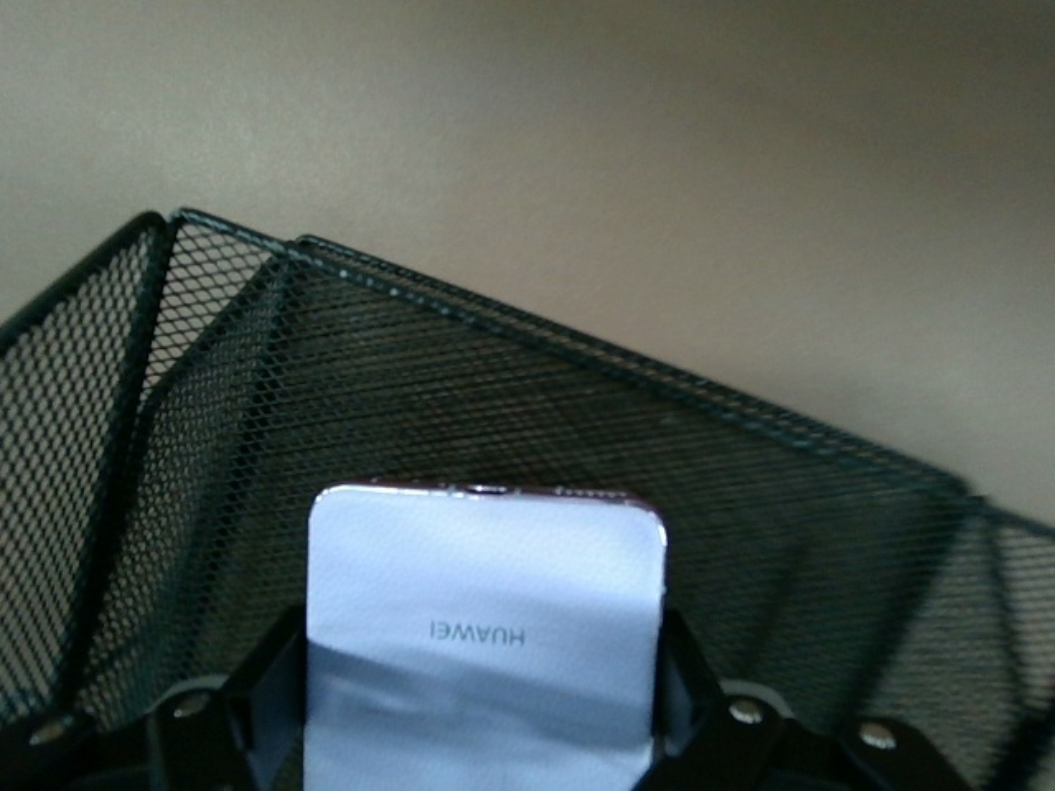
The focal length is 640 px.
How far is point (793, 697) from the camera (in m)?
0.231
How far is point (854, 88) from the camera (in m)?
0.197
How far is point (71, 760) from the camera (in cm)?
9.7
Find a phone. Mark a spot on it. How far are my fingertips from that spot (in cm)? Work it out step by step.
Where the fingertips would meet: at (489, 630), depth ≈ 16.4 cm
Phone: at (485, 618), depth ≈ 13.2 cm
Forward = object depth − fingertip depth = 13.2 − 16.4 = -3.2 cm
Right of the fingertips ≈ 0.1 cm
Down from the fingertips ≈ -1.4 cm
Distance = √(forward² + right² + down²) = √((-3.2)² + 0.1² + (-1.4)²) = 3.5 cm
